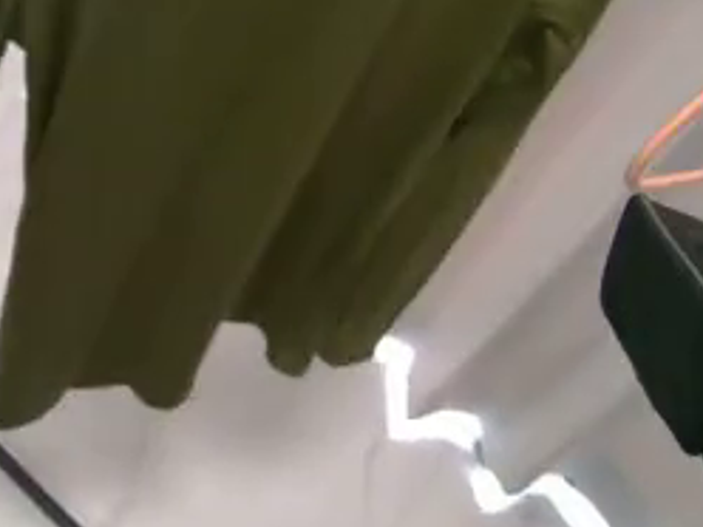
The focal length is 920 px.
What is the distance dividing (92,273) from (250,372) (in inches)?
28.72

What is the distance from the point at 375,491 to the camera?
1323mm

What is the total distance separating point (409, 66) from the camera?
2.003ft

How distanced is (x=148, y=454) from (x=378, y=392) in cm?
39.9

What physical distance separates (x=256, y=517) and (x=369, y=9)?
0.83 meters

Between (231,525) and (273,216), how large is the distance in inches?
26.13

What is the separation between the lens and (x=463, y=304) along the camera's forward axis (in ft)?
4.49

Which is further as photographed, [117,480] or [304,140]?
[117,480]

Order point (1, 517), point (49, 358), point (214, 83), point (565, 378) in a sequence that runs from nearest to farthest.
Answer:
point (214, 83) → point (49, 358) → point (1, 517) → point (565, 378)

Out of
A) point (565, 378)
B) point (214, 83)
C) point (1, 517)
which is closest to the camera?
point (214, 83)

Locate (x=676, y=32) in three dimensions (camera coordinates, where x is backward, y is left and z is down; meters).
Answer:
(-1.088, -0.352, -0.257)

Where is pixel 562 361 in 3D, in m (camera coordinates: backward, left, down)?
(-1.324, -0.279, 0.132)

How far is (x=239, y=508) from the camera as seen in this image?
119.7 cm

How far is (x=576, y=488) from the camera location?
1429 millimetres

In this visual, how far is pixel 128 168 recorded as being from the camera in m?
0.57

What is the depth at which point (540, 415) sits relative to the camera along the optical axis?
1.36 m

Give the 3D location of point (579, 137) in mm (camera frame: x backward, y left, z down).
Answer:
(-1191, -272, -156)

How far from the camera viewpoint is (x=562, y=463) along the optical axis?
1381mm

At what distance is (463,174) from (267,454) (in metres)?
0.68

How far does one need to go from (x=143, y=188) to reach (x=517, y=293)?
0.81m

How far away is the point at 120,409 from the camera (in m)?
1.20

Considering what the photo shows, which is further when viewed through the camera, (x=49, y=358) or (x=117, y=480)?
(x=117, y=480)

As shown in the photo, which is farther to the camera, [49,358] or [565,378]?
[565,378]
